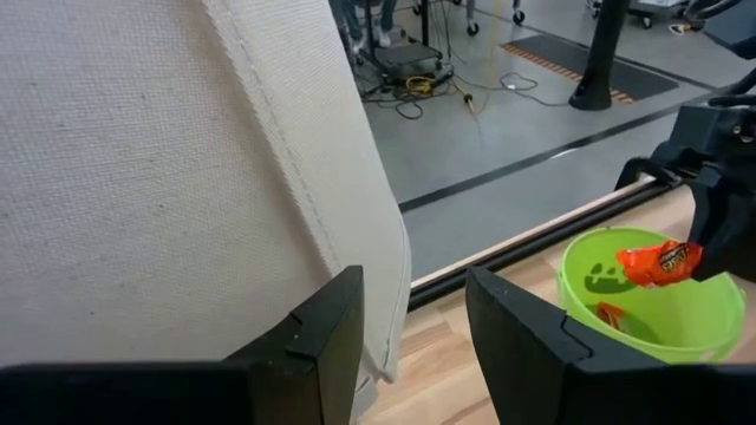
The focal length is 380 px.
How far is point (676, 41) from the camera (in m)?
3.170
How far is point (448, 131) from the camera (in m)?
2.499
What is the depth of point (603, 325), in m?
0.327
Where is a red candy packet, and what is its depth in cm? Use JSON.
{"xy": [659, 265], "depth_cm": 30.9}
